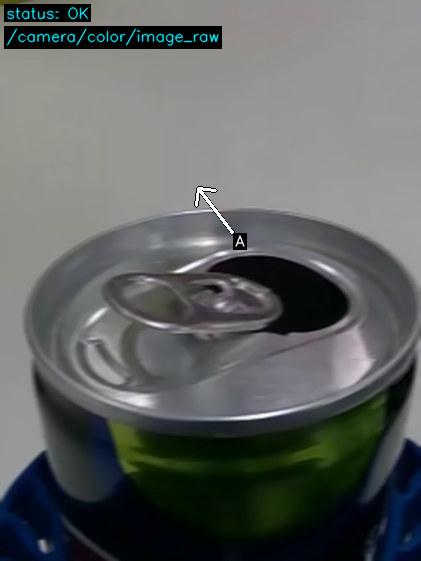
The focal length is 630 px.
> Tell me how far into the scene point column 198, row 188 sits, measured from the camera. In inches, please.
It's about 12.5 inches away.
